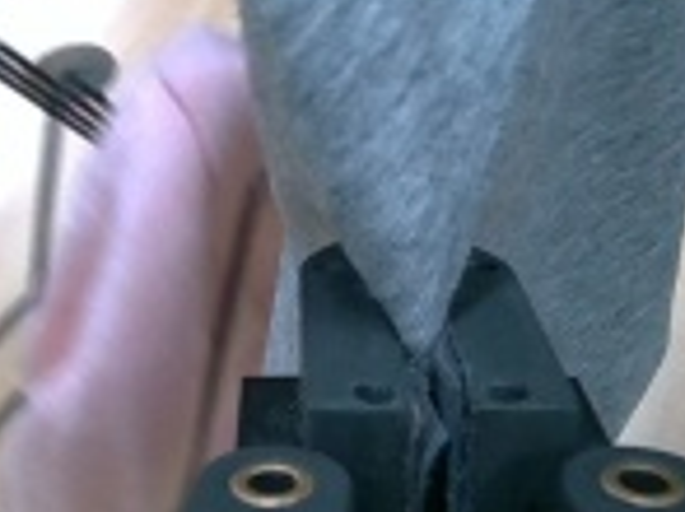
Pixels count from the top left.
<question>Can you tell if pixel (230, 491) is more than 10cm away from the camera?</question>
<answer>No</answer>
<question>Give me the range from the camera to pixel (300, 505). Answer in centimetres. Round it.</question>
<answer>The depth is 7cm.</answer>
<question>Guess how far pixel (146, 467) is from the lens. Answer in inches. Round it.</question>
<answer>It's 9in away.</answer>
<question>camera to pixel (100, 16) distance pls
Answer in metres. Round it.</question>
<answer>About 0.56m.</answer>
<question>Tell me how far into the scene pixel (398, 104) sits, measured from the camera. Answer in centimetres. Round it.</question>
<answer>9cm.</answer>
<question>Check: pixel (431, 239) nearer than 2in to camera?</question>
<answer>No</answer>
